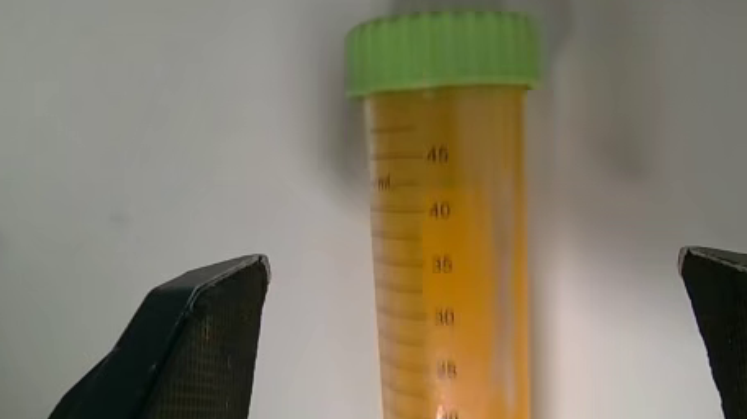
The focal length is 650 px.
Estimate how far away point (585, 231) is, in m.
0.126
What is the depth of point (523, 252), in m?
0.118
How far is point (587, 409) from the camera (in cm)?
13.2
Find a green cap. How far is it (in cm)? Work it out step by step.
Position in the image: (420, 49)
Endpoints: (346, 56), (537, 47)
Span in pixels = sqrt((537 - 346)**2 + (56 - 47)**2) = 191 px
Actual span ~ 3.3 cm
Depth = focal length * actual span / span in pixels = 650 * 3.3 / 191 = 11.2 cm
